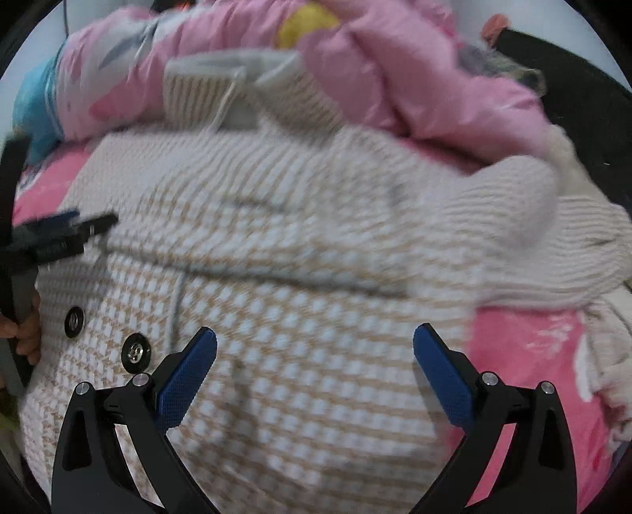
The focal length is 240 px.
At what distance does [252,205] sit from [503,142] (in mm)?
322

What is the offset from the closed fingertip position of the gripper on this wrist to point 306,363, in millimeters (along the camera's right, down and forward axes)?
(-5, 22, 3)

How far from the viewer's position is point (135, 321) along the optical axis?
0.132 m

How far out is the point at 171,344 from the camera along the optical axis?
12.7 cm

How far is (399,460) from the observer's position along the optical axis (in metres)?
0.101

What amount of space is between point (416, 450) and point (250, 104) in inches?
14.98

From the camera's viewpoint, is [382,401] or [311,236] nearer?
[382,401]

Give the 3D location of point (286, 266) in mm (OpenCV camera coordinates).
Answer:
(-18, 3, 158)

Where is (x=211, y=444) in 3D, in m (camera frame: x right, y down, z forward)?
(-0.059, 0.105, 0.101)

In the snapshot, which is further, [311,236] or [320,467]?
[311,236]

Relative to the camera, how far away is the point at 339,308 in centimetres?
15.1

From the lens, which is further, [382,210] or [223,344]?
[382,210]

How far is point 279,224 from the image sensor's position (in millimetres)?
187

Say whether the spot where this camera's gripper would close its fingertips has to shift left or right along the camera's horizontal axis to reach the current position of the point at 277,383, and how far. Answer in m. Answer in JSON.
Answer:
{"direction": "left", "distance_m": 0.022}

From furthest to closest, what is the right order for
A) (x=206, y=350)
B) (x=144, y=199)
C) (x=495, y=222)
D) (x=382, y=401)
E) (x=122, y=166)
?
(x=122, y=166), (x=144, y=199), (x=495, y=222), (x=382, y=401), (x=206, y=350)

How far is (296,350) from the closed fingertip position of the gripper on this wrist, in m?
0.020

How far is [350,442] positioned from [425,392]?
5.5cm

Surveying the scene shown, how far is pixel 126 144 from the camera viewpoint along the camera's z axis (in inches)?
10.14

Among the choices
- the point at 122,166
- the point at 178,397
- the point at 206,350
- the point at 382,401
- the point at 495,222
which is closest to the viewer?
the point at 178,397

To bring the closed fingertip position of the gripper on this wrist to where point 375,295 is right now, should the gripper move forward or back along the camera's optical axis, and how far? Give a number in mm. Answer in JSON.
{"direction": "forward", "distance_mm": 26}

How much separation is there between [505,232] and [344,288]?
154 mm

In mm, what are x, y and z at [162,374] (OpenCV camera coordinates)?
(-56, 41, 70)

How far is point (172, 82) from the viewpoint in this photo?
21.4 cm

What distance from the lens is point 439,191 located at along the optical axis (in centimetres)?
21.0

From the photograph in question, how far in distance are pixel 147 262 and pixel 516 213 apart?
1.059 ft

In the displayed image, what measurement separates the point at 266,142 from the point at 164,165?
0.127 metres

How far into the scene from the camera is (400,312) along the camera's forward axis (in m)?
0.149
